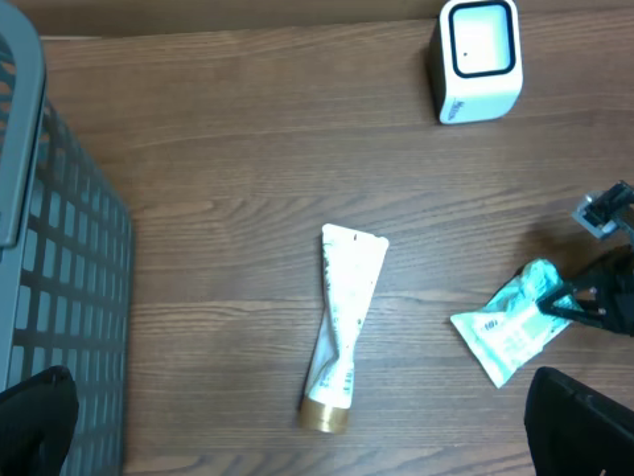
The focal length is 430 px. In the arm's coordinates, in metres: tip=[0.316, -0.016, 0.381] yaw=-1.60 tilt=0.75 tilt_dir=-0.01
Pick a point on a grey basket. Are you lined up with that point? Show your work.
Grey basket: pixel (3, 232)
Where the gripper would land, going straight down: (298, 373)
Offset right in the picture ≈ -0.157 m
Offset up in the picture ≈ 0.072 m
Picture right, in the arm's axes = (cos(yaw), sin(yaw)) = (cos(-1.60), sin(-1.60)) = (-0.029, -1.000)
Picture up, in the arm's axes = (-sin(yaw), cos(yaw)) = (1.000, -0.029)
Move = offset right × picture right + offset up × picture up = -0.157 × (-0.029, -1.000) + 0.072 × (1.000, -0.029) = (0.077, 0.155) m
New position = tip + move = (0.316, -0.016) + (0.077, 0.155) = (0.393, 0.139) m
Length of the move = √(0.077² + 0.155²) = 0.173 m
Lined up (within 0.02 m)? 0.173 ≥ 0.02, so no
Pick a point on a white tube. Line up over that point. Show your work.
White tube: pixel (354, 249)
Where the gripper would land, going straight down: (298, 373)
Offset right in the picture ≈ 0.060 m
Offset up in the picture ≈ 0.132 m
Picture right, in the arm's axes = (cos(yaw), sin(yaw)) = (cos(-1.60), sin(-1.60)) = (-0.029, -1.000)
Picture up, in the arm's axes = (-sin(yaw), cos(yaw)) = (1.000, -0.029)
Move = offset right × picture right + offset up × picture up = 0.060 × (-0.029, -1.000) + 0.132 × (1.000, -0.029) = (0.130, -0.064) m
New position = tip + move = (0.316, -0.016) + (0.130, -0.064) = (0.446, -0.080) m
Length of the move = √(0.130² + (-0.064)²) = 0.145 m
Lined up to begin with (within 0.02 m)? 0.145 ≥ 0.02, so no
